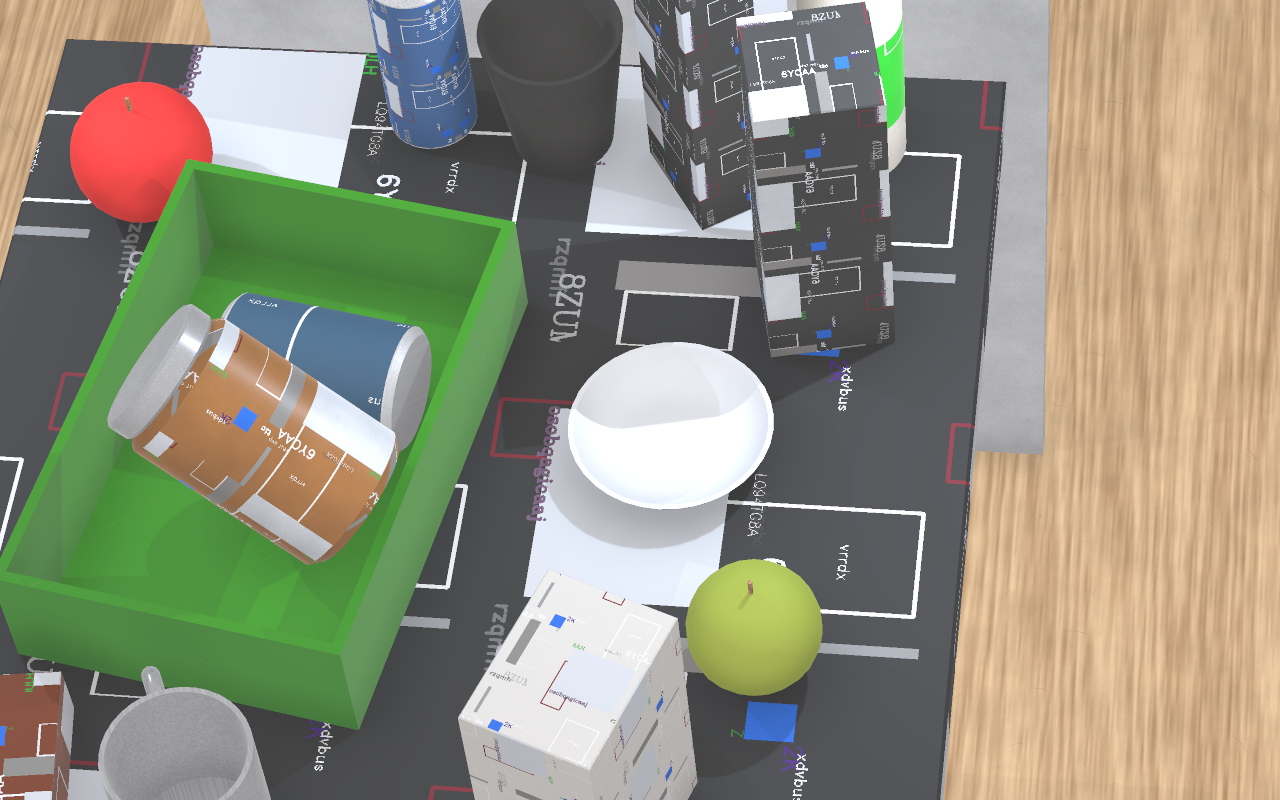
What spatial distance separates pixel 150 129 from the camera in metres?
2.321

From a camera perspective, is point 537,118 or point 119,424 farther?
point 537,118

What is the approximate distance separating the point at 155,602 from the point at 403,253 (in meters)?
0.255

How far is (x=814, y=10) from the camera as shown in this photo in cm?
215.7

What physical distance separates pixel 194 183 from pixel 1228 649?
42.13 inches

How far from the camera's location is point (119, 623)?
2138 mm

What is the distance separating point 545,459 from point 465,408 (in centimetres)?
5.6

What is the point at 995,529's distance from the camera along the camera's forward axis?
3126mm

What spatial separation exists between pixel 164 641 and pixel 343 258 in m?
0.296

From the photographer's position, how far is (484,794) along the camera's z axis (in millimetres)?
2019

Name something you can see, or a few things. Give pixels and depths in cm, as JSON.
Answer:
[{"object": "bowl", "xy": [670, 425], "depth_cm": 225.5}, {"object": "jar", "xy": [254, 434], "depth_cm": 208.3}]

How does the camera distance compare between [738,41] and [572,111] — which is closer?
[738,41]

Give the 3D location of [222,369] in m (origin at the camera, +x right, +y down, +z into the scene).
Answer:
(-0.218, -0.016, 2.080)

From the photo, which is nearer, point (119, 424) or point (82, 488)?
point (119, 424)

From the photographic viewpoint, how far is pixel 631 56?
283.5cm

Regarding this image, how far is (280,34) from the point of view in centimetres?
286.4

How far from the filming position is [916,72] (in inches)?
110.68

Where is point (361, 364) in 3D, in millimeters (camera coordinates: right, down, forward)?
(-154, -20, 2207)
